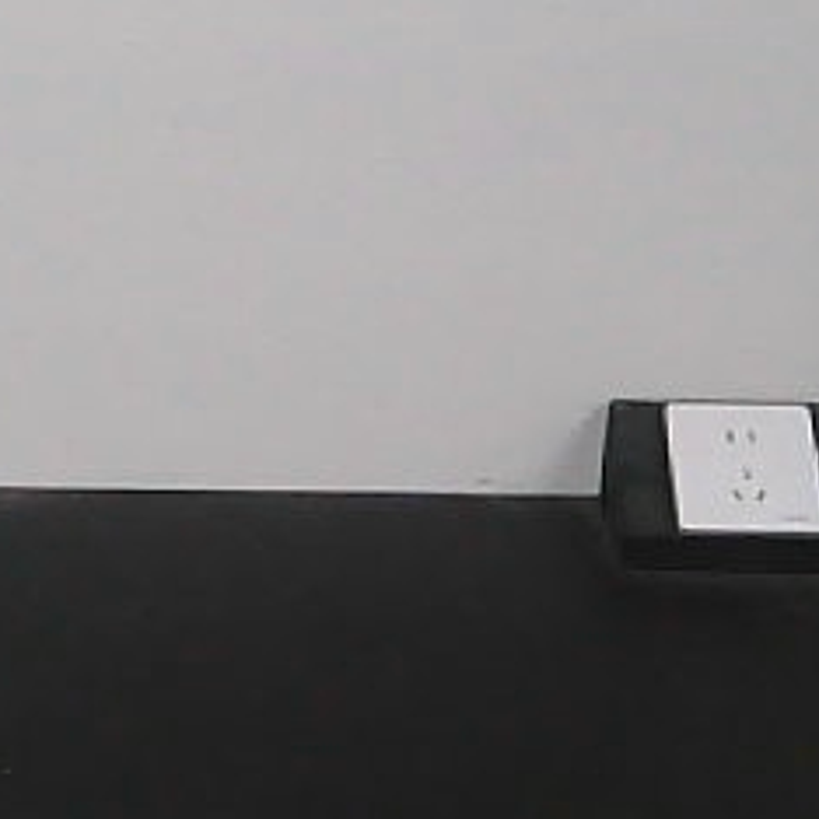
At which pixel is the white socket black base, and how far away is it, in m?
(768, 488), 0.997 m
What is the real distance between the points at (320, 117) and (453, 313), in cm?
14.4
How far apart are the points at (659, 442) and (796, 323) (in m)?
0.112
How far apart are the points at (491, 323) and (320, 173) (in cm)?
13.9
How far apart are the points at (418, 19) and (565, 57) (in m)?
0.086
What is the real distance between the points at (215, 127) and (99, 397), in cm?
18.8
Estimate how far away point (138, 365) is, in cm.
105.9
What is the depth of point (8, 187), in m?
1.008
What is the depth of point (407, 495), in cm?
108.1
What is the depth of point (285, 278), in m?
1.031
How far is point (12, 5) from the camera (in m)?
0.965
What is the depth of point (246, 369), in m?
1.057
